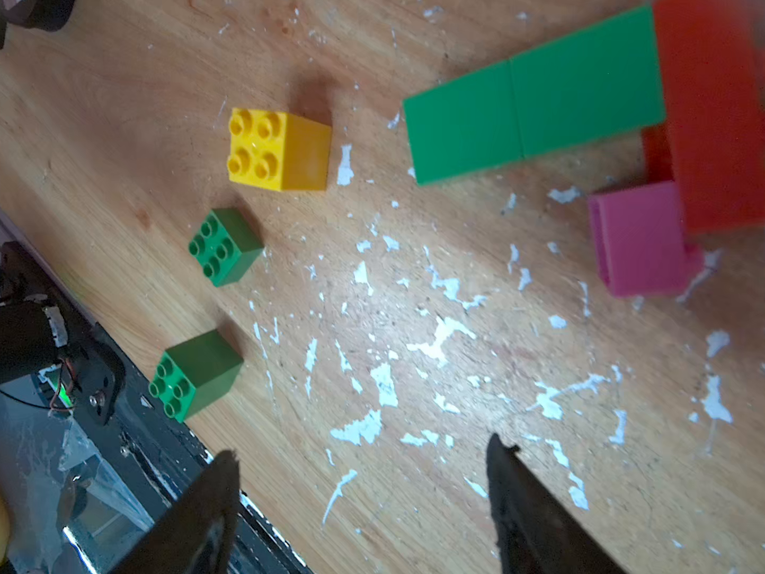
Is the yellow cube at (280, 146) positioned to the right of the end effector? Write 1 for yes and 0 for no.
=> 0
To reach the yellow cube at (280, 146), which vertical direction in the picture must the green brick at (199, 367) travel?
=> up
Holding the green brick at (199, 367) in place, does the gripper have to shift left to align with it horizontally? Write 1 for yes and 0 for no.
=> 1
